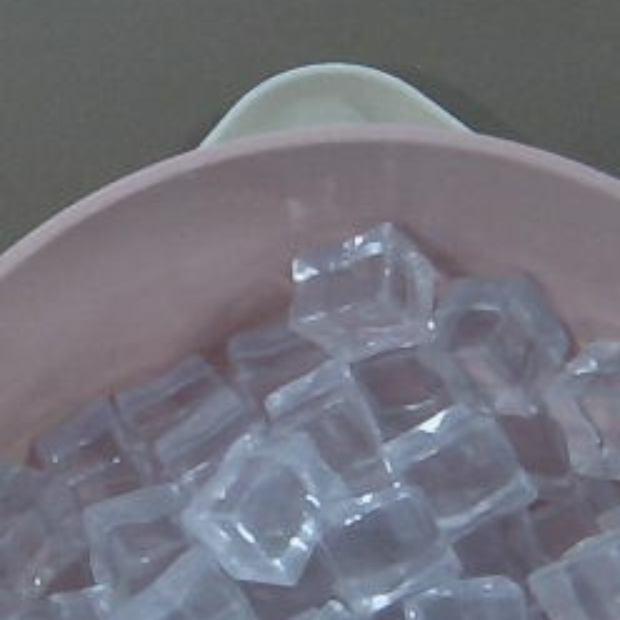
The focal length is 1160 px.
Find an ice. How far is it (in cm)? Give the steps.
Pixel: (363, 291)
Opposite edges: (292, 308), (435, 273)
Size in pixels = √((435 − 292)² + (308 − 273)²) = 147 px
True size ≈ 3.1 cm
Depth = focal length × true size / size in pixels = 1160 × 3.1 / 147 = 24.5 cm
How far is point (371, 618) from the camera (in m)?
0.227
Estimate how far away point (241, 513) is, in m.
0.231
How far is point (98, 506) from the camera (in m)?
0.247
